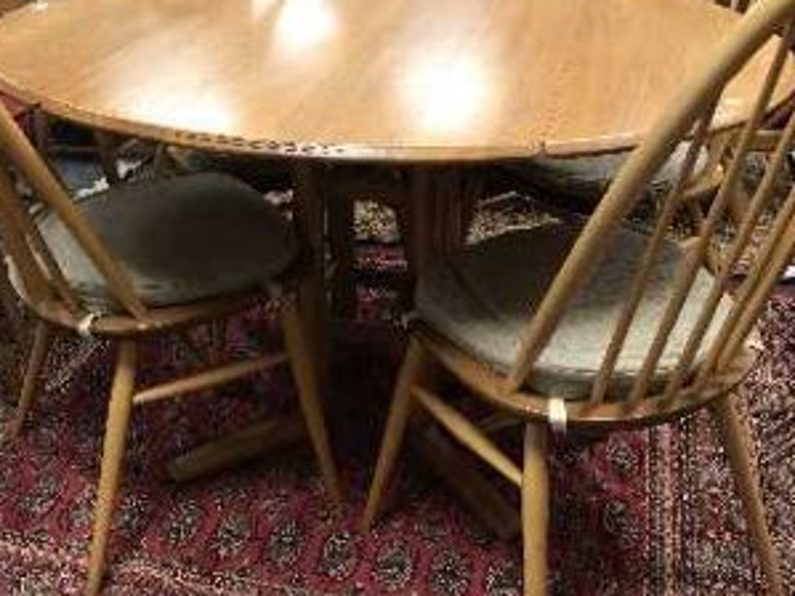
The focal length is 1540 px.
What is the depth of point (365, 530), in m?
2.34
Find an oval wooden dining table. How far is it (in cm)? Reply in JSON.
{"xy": [370, 70], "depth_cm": 214.6}
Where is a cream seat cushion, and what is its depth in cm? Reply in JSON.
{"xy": [583, 336], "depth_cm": 202.5}
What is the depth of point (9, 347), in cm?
276.2
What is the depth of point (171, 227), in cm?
230.8
